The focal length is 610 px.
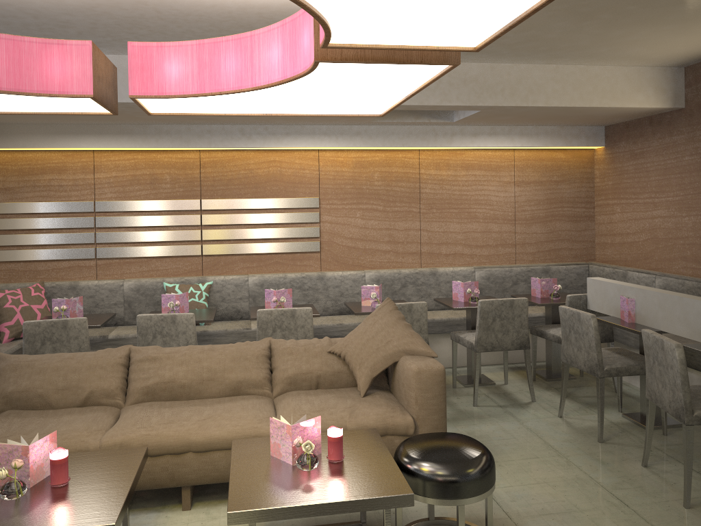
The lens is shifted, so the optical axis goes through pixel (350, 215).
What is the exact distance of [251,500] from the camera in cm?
214

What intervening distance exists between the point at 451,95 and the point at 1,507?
3.63m

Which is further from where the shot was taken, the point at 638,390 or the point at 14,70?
the point at 638,390

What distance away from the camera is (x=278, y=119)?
5031 mm

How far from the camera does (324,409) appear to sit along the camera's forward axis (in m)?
3.10

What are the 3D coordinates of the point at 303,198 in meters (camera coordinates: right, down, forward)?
(-0.43, -0.16, 5.59)

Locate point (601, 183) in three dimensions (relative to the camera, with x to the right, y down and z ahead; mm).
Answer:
(2477, -317, 5976)

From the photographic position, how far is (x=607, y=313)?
13.9 feet

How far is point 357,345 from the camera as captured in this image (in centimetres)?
339

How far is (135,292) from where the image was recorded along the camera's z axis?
5.19 m

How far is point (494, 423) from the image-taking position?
398 centimetres

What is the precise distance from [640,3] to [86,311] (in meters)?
4.66

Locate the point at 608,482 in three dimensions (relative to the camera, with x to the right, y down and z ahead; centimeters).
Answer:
(133, 137, 311)

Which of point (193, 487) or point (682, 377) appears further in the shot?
point (193, 487)

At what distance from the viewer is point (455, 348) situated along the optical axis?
4.74m

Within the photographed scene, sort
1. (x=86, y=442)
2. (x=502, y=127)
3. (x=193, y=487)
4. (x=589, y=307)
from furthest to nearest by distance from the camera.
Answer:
(x=502, y=127) > (x=589, y=307) > (x=193, y=487) > (x=86, y=442)

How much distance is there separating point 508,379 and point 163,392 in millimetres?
2879

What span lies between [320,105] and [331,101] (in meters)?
0.11

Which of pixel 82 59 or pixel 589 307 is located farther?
pixel 589 307

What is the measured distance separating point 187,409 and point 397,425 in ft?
3.58

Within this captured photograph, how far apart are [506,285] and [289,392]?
299cm

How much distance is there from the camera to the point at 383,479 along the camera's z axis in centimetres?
228

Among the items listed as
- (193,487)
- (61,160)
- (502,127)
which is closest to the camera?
(193,487)
